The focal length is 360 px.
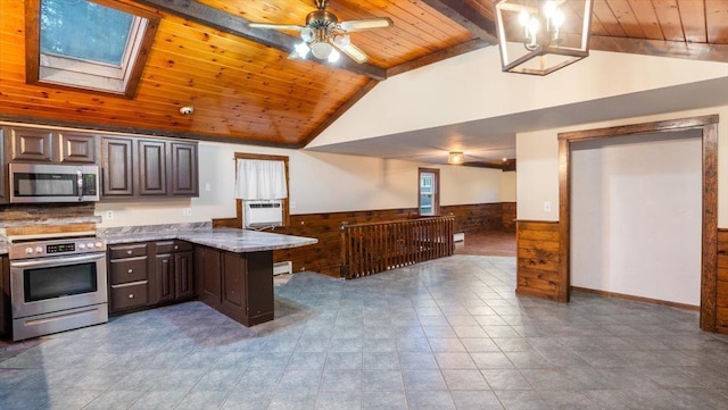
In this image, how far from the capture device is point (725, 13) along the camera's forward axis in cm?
232

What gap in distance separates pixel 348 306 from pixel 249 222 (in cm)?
245

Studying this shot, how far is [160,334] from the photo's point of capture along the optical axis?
3570 mm

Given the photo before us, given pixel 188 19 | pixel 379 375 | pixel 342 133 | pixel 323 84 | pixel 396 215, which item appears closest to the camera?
pixel 379 375

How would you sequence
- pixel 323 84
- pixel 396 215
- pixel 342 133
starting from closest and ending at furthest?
pixel 323 84, pixel 342 133, pixel 396 215

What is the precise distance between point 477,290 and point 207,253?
3.56 metres

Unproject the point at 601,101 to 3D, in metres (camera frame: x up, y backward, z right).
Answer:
(0.95, -3.29, 2.18)

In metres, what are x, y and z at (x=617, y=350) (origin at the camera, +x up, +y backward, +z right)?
(-1.25, -3.07, 2.17)

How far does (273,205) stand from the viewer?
6133 mm

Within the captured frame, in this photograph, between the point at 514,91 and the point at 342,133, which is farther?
the point at 342,133

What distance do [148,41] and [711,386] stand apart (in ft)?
17.7

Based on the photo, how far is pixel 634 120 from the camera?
3908mm

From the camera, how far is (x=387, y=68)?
4.97m

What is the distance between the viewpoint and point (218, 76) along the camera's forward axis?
13.7 ft

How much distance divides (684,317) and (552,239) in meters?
1.48

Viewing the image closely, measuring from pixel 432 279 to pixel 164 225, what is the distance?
401 cm

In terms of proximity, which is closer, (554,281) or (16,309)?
(16,309)

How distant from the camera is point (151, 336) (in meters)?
3.52

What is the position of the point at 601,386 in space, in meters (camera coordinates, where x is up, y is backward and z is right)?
(-1.28, -2.51, 1.67)

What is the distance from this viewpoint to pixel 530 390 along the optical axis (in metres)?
2.49

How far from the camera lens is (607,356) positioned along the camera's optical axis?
2.97 m

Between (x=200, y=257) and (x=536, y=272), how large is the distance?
428 cm
